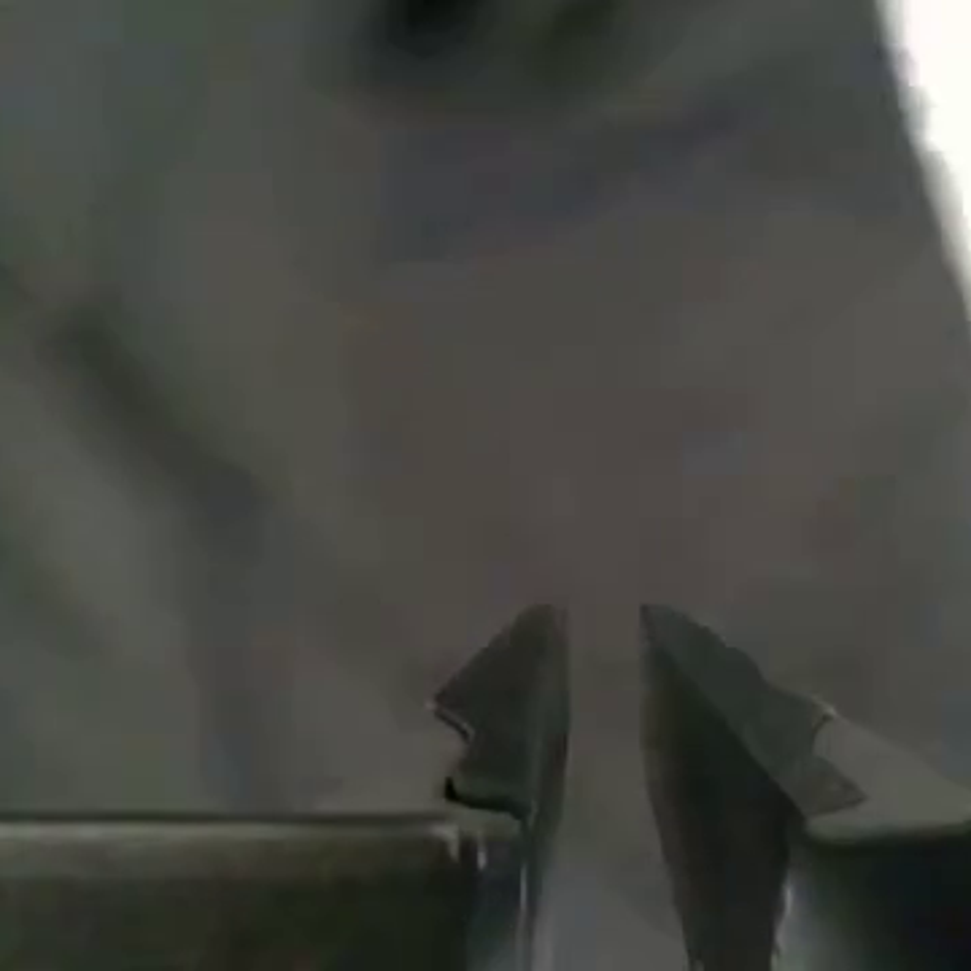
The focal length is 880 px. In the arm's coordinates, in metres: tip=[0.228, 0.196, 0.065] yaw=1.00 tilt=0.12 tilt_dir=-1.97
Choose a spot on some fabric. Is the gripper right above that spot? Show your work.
Fabric: pixel (219, 354)
Spot straight below the gripper: (606, 456)
Error right in the image ≈ -0.074 m
Error up in the image ≈ 0.020 m
Image right, in the arm's axes = (cos(yaw), sin(yaw)) = (cos(1.00), sin(1.00)) = (0.540, 0.841)
Image up, in the arm's axes = (-sin(yaw), cos(yaw)) = (-0.841, 0.540)
Move = error right * image right + error up * image up = -0.074 * (0.540, 0.841) + 0.020 * (-0.841, 0.540) = (-0.057, -0.051) m
Goal = tip + move = (0.228, 0.196) + (-0.057, -0.051) = (0.171, 0.145) m
Distance to move = sqrt((-0.057)^2 + (-0.051)^2) = 0.076 m
Lined up (within 0.02 m)? 0.076 >= 0.02, so no
